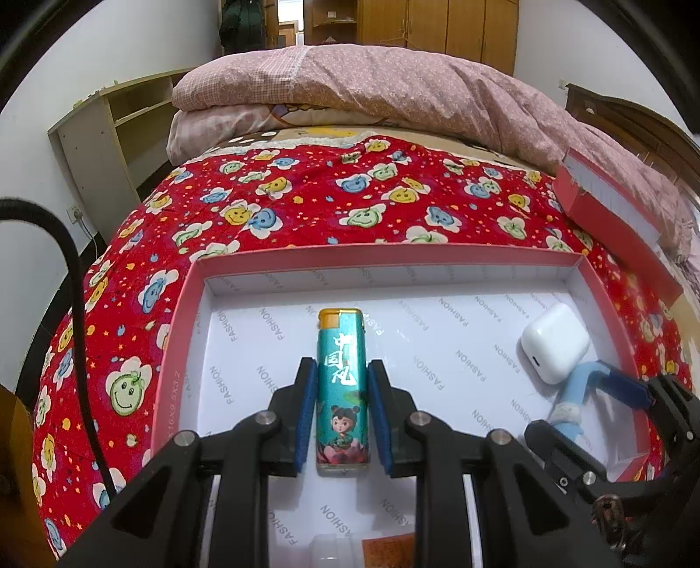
Between the spot at (151, 171) and the teal lighter at (341, 341), the nearer to the camera turns out to be the teal lighter at (341, 341).
In this image, the depth of the spot at (566, 248) is roughly 196 mm.
The z-distance from the camera to the pink-rimmed box at (393, 252) is 141 mm.
In the depth comparison of the spot at (401, 196) and the spot at (274, 259), the closer one is the spot at (274, 259).
The spot at (420, 230) appears at a camera distance of 198 mm.
The spot at (467, 331) lies at roughly 143 mm from the camera.
Measured point to point, the spot at (274, 259) and the pink-rimmed box at (393, 252) are 63 mm apart.
